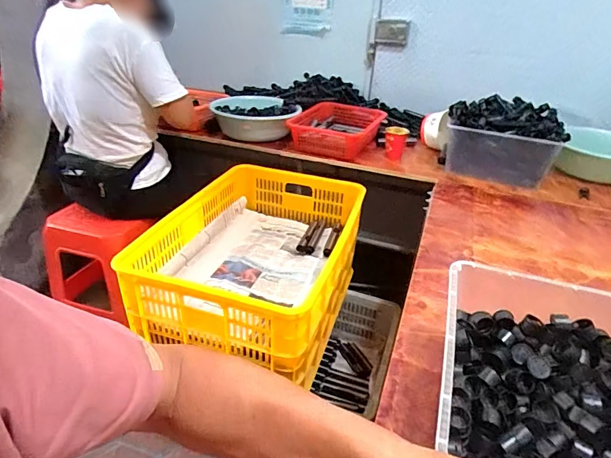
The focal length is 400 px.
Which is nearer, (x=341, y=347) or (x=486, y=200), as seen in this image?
(x=486, y=200)

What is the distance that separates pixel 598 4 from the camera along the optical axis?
1.406m

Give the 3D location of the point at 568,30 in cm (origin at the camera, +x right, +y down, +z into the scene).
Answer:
(96.3, -72.6, 147.5)

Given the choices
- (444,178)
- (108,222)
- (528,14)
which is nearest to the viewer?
(444,178)

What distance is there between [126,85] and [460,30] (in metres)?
1.224

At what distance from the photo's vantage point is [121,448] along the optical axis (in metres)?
1.086

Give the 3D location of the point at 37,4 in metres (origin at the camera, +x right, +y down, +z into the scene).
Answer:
(-0.957, -0.802, 1.441)

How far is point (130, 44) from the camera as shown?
0.978m

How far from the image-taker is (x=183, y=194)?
125.5 centimetres

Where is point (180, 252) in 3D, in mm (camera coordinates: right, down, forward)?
(-313, 59, 1008)

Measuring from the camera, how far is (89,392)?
27.2 centimetres

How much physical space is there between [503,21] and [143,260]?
4.980 ft

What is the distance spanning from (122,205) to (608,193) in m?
1.356

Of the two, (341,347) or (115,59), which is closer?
(115,59)

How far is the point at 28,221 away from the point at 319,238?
3.495ft

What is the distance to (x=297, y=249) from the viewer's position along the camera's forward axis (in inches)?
45.78

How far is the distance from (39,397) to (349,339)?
1136 millimetres

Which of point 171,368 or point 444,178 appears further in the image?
point 444,178

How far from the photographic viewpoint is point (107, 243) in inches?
46.94

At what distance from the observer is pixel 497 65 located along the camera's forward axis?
1565 mm

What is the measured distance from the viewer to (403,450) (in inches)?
10.33

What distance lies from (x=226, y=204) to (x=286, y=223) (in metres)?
0.193

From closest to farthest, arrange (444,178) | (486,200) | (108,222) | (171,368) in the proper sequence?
(171,368) → (486,200) → (444,178) → (108,222)
